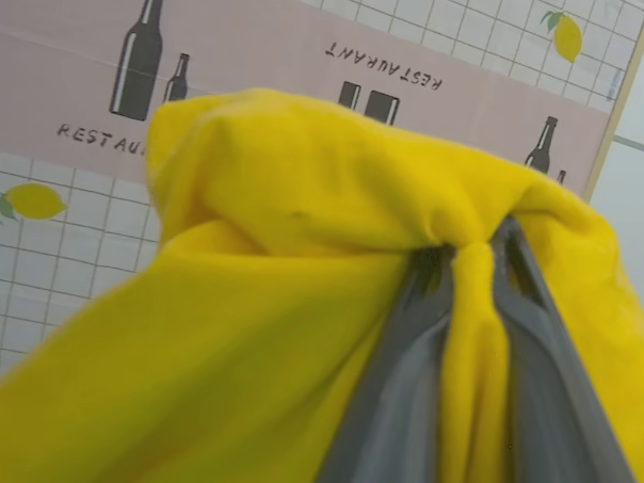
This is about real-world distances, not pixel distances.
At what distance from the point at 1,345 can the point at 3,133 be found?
0.967ft

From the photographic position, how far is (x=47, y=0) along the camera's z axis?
0.698 meters

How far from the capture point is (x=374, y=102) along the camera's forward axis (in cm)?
74.2

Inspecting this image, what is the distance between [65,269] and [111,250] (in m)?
0.065

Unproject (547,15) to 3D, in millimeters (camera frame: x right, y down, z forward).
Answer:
(334, -343, 706)

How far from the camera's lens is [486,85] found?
0.737m

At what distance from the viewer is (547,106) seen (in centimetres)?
74.7

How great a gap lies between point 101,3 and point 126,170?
0.211m

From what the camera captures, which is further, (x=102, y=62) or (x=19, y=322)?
(x=19, y=322)

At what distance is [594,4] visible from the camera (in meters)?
0.703

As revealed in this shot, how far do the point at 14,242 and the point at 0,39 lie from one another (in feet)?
0.850

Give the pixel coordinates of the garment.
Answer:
[250, 342]

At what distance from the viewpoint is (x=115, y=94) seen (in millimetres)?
734

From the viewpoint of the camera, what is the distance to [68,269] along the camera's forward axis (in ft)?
2.637

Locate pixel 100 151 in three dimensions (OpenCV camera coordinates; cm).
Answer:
(-28.2, -12.1, 75.6)

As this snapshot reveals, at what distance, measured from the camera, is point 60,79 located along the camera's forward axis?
2.386ft
